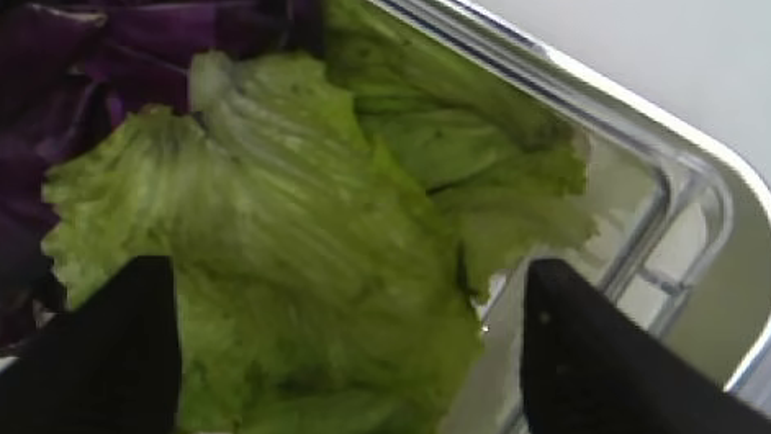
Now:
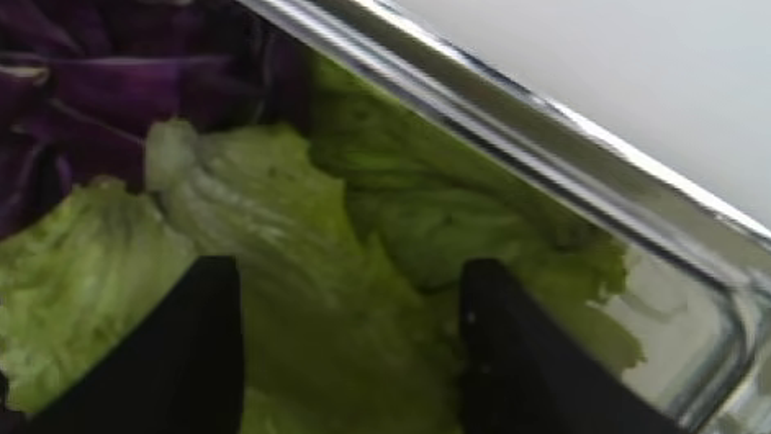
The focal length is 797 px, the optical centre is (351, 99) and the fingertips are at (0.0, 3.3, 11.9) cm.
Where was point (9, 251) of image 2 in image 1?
[71, 171]
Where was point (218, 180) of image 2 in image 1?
[250, 99]
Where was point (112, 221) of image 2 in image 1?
[161, 140]
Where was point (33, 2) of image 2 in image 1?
out of view
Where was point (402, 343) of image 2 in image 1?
[404, 220]
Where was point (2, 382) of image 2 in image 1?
[59, 292]
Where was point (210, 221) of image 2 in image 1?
[244, 134]
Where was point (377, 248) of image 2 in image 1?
[380, 145]
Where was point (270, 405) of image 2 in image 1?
[291, 293]
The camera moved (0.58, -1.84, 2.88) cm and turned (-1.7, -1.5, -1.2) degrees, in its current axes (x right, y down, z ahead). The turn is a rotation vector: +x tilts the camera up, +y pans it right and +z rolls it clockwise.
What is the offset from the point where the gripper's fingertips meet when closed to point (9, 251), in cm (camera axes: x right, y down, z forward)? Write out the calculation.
Same point in image 1: (71, 171)
Lens distortion: small
With the camera's turn undone = (71, 171) rotated by (1.7, 1.5, 1.2) degrees = (94, 141)
Disparity in y = 141 - 251 = -110 px
Pixels from centre = 141 - 99 = 42 px
Depth = (focal length * move down - pixels from centre * move ahead) / disparity = (797 * (-1.84) - 42 * 2.88) / (-110) = (-1466.48 - 120.96) / (-110) = -1587.44 / (-110) = 14.4 cm
Right of the camera = (x - centre x) * depth / focal length = (9 - 351) * 14.4 / 797 = -6.2 cm
Down from the camera = (y - centre y) * depth / focal length = (251 - 99) * 14.4 / 797 = 2.7 cm
Offset = (right, down, depth) - fingertips = (-6.2, 2.7, 14.4) - (0.0, 3.3, 11.9) = (-6.2, -0.6, 2.5) cm
Between the fingers? no
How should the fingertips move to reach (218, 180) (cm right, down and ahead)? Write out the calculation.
Same point in image 1: (250, 99)
Lens distortion: small
With the camera's turn undone = (250, 99) rotated by (1.7, 1.5, 1.2) degrees = (271, 73)
Disparity in y = 73 - 180 = -107 px
Pixels from centre = 73 - 99 = -26 px
Depth = (focal length * move down - pixels from centre * move ahead) / disparity = (797 * (-1.84) - (-26) * 2.88) / (-107) = (-1466.48 - (-74.88)) / (-107) = -1391.6 / (-107) = 13.0 cm
Right of the camera = (x - centre x) * depth / focal length = (218 - 351) * 13.0 / 797 = -2.2 cm
Down from the camera = (y - centre y) * depth / focal length = (180 - 99) * 13.0 / 797 = 1.3 cm
Offset = (right, down, depth) - fingertips = (-2.2, 1.3, 13.0) - (0.0, 3.3, 11.9) = (-2.2, -2.0, 1.1) cm
Between the fingers? no
